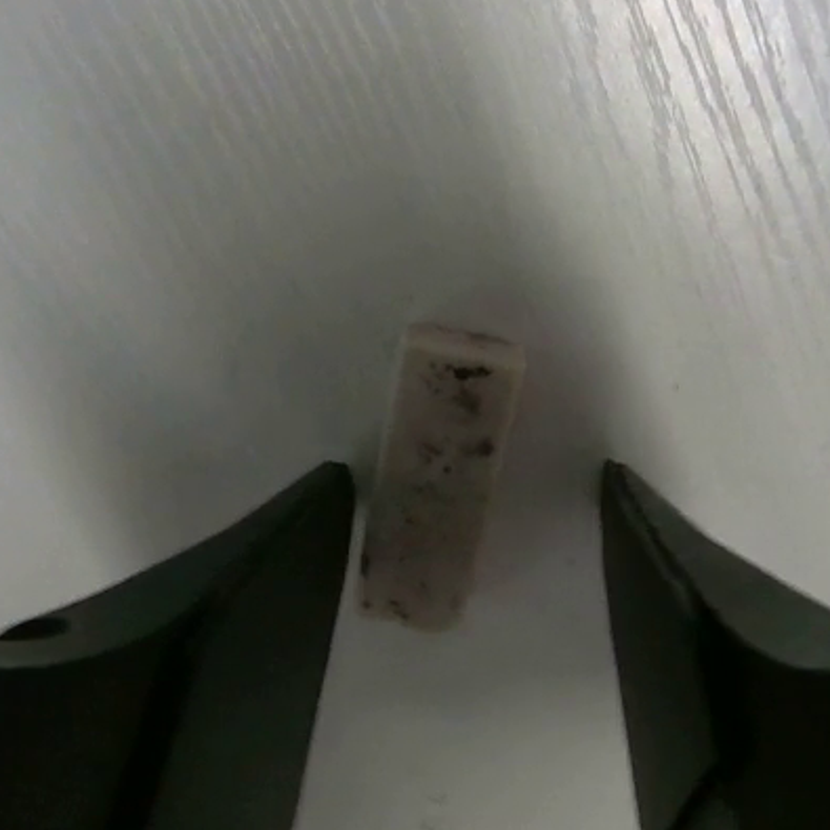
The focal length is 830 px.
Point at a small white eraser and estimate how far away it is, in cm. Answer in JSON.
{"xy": [459, 379], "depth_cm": 12.7}
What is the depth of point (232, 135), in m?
0.128
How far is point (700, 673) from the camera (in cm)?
8.1
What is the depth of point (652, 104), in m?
0.127
